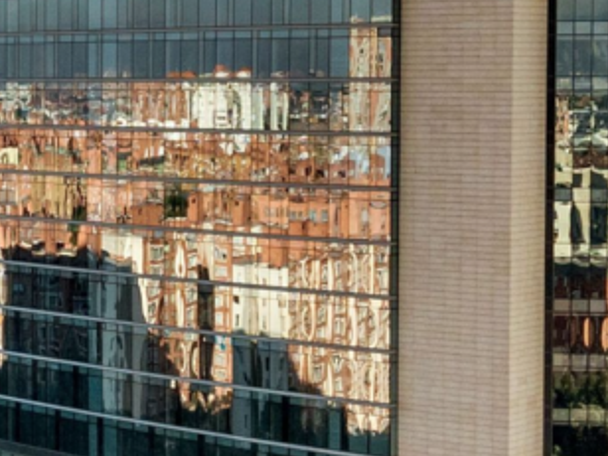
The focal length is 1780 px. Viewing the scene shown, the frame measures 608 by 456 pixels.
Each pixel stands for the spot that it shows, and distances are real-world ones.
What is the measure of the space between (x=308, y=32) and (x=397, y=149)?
6212 mm

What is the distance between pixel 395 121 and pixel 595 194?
820 cm

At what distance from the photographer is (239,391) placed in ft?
248

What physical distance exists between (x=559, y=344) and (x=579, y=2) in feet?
43.7

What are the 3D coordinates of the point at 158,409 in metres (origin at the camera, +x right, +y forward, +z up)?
(-6.39, 78.32, -8.01)

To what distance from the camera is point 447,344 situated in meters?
69.7

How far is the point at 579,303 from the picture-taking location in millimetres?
70594

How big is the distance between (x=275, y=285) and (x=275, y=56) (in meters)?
9.48

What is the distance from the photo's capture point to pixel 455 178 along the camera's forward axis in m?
68.9

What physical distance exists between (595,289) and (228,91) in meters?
17.2

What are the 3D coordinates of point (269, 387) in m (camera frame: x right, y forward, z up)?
(-1.45, 74.65, -6.69)

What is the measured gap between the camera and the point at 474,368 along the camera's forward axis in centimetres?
6905

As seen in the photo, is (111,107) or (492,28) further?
(111,107)

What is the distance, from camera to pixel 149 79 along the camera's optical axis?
3060 inches

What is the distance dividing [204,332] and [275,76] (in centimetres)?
1165

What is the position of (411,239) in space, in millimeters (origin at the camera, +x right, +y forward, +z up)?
(4203, 70267, -464)

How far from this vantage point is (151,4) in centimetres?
7728

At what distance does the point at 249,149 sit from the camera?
74.5m

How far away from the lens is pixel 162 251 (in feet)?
256
